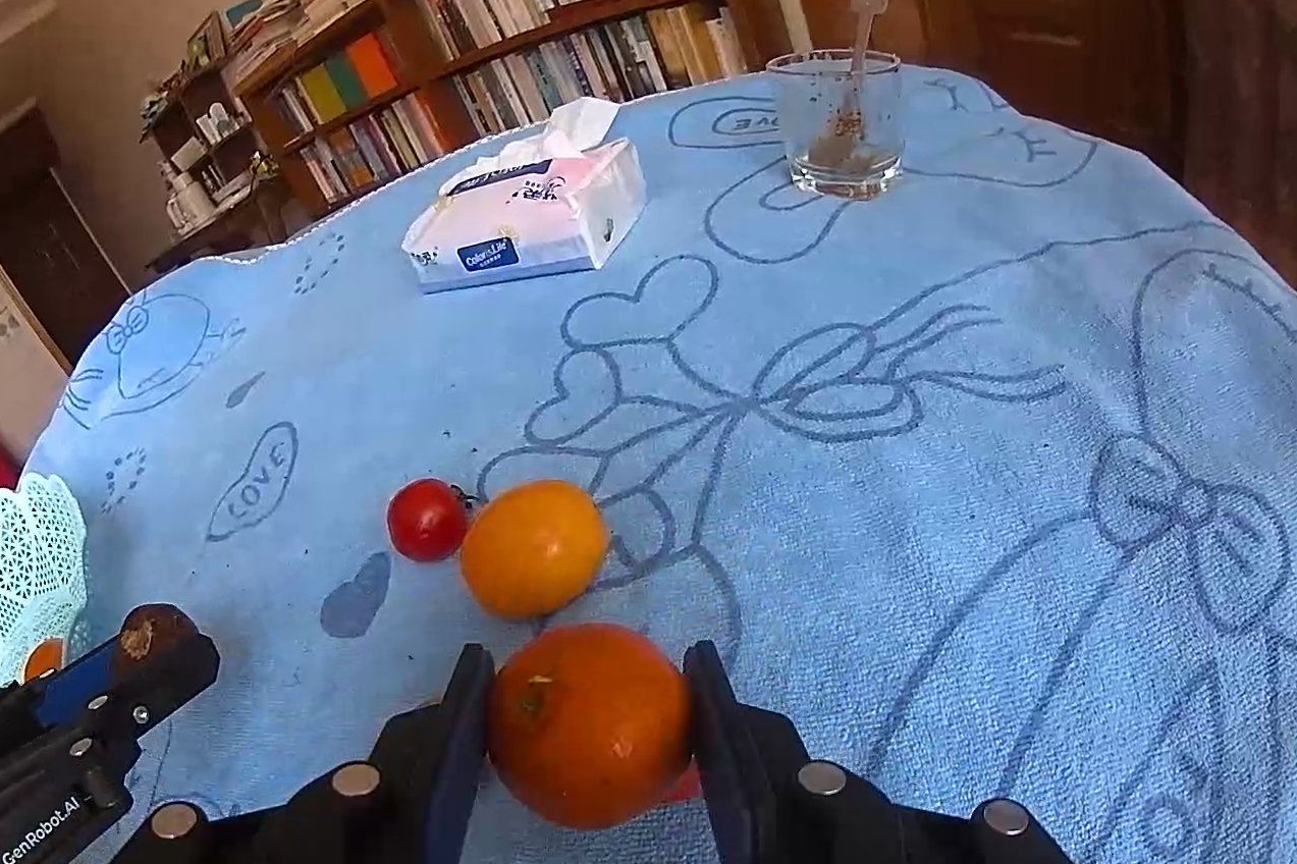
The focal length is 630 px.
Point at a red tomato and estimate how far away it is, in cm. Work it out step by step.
Pixel: (427, 519)
Edges: (416, 562), (437, 478)
Span in the image = sqrt((437 - 416)^2 + (562 - 478)^2) = 87 px
Physical span ≈ 3.0 cm
Distance = focal length * physical span / span in the image = 630 * 3.0 / 87 = 21.7 cm
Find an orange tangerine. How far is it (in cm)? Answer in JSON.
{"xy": [590, 725], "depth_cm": 9.6}
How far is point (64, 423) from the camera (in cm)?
40.1
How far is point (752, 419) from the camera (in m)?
0.208
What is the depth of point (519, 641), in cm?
18.4
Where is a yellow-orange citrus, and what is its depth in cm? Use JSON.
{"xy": [534, 547], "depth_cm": 17.0}
